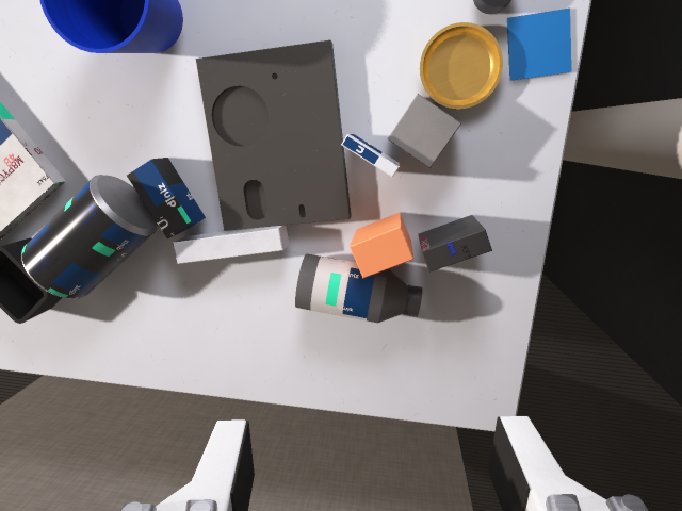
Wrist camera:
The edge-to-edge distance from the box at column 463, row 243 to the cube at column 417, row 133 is 0.06 m.
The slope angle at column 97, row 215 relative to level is 1°.
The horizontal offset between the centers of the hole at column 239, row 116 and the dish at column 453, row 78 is 0.20 m.
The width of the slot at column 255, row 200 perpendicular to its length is 0.02 m.
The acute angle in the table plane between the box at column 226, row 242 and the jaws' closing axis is 8°.
